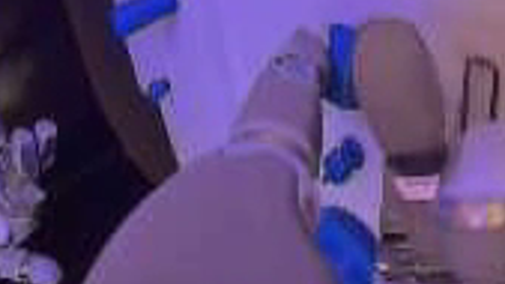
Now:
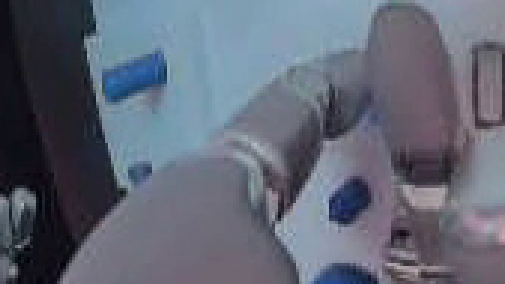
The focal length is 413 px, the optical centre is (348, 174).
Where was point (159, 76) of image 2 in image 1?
[172, 5]
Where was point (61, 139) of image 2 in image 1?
[89, 32]
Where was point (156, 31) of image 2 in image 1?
out of view
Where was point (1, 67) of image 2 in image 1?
out of view
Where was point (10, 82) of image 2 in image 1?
out of view
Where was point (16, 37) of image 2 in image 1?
out of view
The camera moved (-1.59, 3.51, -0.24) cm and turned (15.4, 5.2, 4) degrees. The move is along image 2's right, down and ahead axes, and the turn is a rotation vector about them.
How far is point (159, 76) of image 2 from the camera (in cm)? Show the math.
In image 1: (172, 5)
Lens distortion: too large to triangulate
Depth by eye ≈ 21.7 cm
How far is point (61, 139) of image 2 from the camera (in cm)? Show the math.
In image 1: (89, 32)
Lens distortion: too large to triangulate
Depth by eye ≈ 42.9 cm
